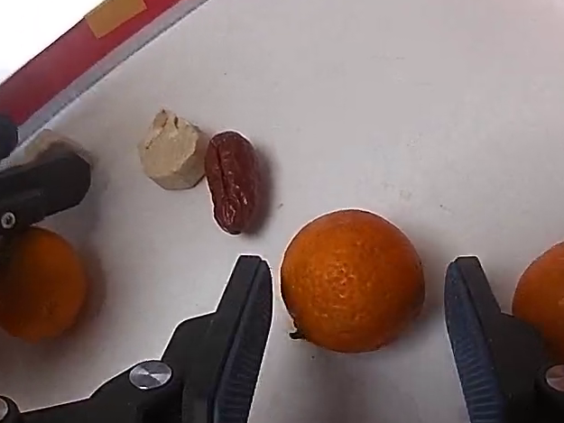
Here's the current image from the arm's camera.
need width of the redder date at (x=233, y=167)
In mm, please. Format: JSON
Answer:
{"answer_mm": 16}
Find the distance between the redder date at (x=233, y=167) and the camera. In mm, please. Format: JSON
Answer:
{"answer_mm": 154}
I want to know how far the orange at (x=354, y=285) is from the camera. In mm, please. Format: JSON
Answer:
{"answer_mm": 112}
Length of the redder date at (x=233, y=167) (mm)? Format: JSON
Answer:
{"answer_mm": 29}
